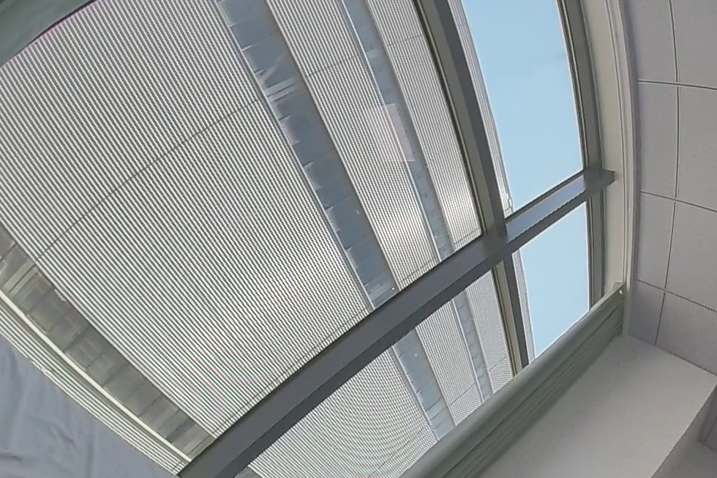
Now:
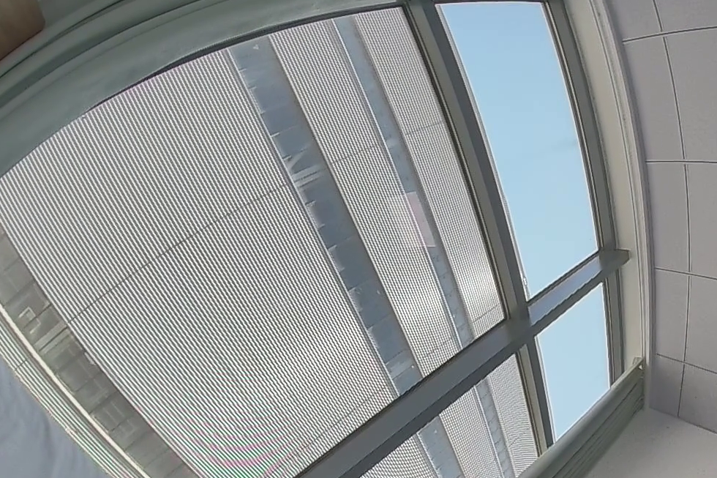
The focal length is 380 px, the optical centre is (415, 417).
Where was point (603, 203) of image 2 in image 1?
[591, 121]
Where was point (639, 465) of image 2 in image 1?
[614, 390]
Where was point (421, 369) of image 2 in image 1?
[399, 286]
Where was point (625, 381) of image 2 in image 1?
[604, 304]
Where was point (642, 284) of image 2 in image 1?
[627, 207]
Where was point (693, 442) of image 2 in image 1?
[669, 370]
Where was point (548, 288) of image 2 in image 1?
[529, 204]
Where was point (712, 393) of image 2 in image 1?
[691, 323]
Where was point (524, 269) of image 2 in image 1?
[507, 184]
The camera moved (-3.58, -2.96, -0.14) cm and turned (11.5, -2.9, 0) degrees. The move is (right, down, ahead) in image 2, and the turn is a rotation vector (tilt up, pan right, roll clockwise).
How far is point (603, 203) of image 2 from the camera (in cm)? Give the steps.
Same point in image 1: (591, 121)
Lens distortion: too large to triangulate
Depth ≈ 187.3 cm
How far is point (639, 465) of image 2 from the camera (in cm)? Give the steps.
Same point in image 1: (614, 390)
Lens distortion: too large to triangulate
Depth ≈ 229.0 cm
